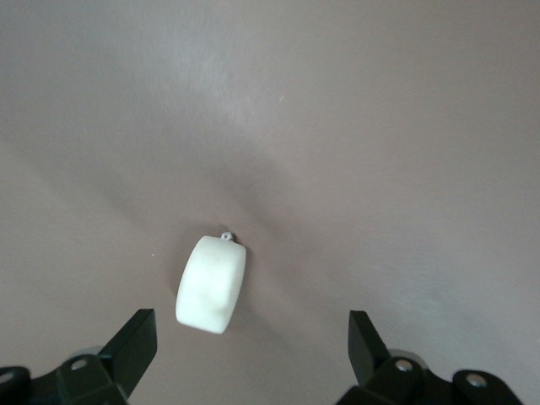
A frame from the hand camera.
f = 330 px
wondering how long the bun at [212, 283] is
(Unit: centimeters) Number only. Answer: 6.8
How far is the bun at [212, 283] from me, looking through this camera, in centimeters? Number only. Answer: 20.2
